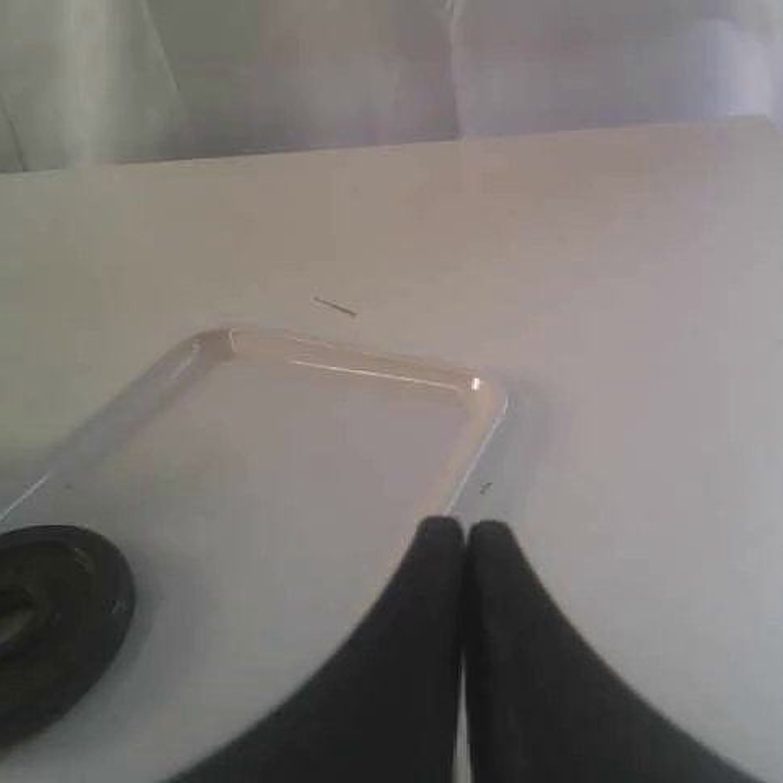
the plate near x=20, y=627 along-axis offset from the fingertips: 0.156m.
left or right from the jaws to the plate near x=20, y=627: Left.
